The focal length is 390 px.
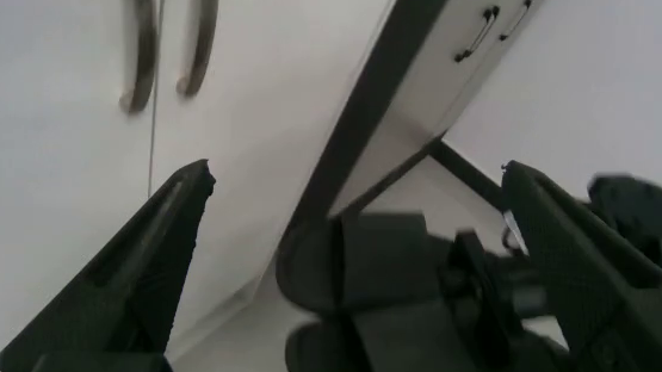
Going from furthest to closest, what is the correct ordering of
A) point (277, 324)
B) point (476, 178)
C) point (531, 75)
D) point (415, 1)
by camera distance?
point (476, 178) > point (531, 75) > point (277, 324) > point (415, 1)

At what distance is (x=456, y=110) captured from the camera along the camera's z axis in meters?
1.097

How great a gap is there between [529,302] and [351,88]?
31.2 cm

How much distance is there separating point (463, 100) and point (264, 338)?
79.2cm

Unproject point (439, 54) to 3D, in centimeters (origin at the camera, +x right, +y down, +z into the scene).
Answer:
(17.8, -21.7, 64.1)

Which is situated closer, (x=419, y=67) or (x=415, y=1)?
(x=415, y=1)

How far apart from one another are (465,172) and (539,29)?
1.546 ft

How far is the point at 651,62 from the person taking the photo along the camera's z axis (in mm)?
860

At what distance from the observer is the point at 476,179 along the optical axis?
1.259m

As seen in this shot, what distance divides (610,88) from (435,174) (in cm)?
53.7

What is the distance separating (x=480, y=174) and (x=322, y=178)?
2.563 feet

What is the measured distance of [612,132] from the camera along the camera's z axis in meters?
0.968

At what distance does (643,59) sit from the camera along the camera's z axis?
2.837 ft

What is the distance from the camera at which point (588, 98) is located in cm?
96.3

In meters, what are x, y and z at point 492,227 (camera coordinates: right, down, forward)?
(0.523, 0.135, 1.269)

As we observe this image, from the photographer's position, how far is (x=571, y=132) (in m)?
1.023

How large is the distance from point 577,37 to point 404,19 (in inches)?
27.45

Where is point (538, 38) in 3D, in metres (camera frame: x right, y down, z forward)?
(0.515, -0.367, 0.964)

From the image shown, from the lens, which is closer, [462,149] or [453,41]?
[453,41]

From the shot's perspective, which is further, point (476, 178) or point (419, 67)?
point (476, 178)

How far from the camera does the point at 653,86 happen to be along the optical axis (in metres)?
0.878

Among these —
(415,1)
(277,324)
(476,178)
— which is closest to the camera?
(415,1)

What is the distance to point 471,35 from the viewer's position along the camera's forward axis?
0.701 metres
